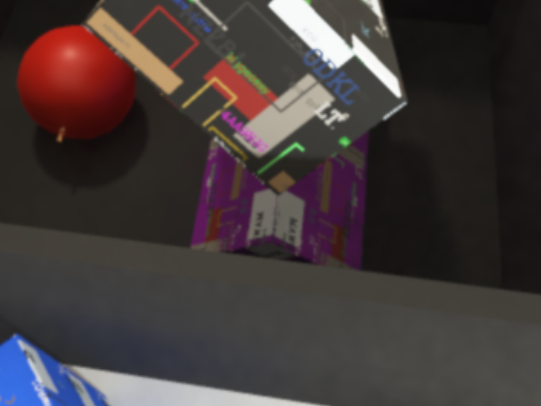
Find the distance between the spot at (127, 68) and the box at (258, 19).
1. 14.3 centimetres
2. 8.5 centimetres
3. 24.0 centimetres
3. 24.0 centimetres

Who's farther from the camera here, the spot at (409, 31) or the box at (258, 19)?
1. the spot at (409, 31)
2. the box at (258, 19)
1. the spot at (409, 31)

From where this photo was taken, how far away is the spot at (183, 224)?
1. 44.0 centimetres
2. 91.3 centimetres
1. 44.0 centimetres

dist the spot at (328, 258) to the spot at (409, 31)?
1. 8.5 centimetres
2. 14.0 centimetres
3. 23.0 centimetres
3. 23.0 centimetres

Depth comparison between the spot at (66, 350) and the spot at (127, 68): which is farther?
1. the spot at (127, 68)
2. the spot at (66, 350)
1. the spot at (127, 68)

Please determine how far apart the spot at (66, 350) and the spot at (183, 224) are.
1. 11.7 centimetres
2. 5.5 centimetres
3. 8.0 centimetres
1. 11.7 centimetres

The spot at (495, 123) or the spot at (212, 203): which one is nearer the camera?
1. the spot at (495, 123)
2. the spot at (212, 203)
2. the spot at (212, 203)

